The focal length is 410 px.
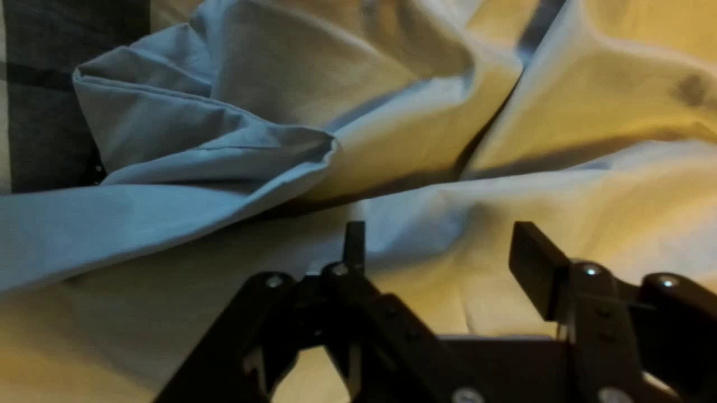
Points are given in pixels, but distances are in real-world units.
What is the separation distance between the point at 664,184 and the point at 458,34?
0.425 feet

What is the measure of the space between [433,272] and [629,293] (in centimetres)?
8.7

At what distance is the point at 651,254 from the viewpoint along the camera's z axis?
0.216 m

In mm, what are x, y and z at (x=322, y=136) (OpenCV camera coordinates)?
(-15, -26, 163)

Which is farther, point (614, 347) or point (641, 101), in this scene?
point (641, 101)

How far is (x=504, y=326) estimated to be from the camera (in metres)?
0.221

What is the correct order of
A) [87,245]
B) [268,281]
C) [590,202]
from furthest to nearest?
[590,202] → [87,245] → [268,281]

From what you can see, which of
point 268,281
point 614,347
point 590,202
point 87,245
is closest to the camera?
point 614,347

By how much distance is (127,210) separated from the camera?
16.8cm

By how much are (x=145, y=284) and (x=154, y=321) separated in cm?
1.8

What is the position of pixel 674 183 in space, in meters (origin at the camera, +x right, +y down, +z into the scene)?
(0.160, -0.010, 0.211)

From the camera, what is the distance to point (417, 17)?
0.637 ft

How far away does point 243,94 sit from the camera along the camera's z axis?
202mm

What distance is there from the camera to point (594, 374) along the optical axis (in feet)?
0.241

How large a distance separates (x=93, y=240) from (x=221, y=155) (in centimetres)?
5.9

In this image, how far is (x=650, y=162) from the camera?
20.9 cm

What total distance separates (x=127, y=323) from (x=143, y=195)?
2.52 inches

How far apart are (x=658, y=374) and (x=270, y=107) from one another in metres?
0.185

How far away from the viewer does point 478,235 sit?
194 millimetres

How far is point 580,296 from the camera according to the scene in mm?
102

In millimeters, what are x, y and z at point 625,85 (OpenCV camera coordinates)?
(137, -61, 214)

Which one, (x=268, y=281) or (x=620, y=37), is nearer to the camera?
(x=268, y=281)

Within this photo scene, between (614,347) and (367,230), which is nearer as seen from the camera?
(614,347)
